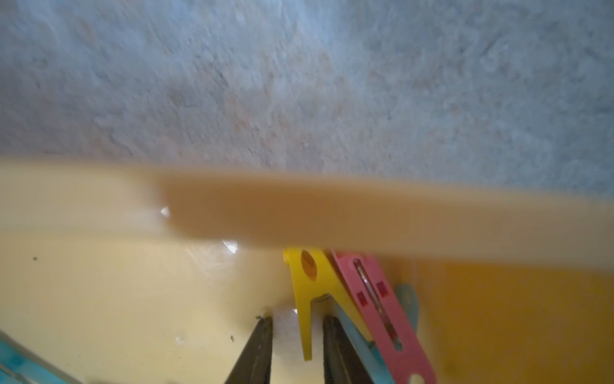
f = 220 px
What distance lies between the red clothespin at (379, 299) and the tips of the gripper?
Estimated at 3.9 centimetres.
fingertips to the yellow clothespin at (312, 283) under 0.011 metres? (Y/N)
N
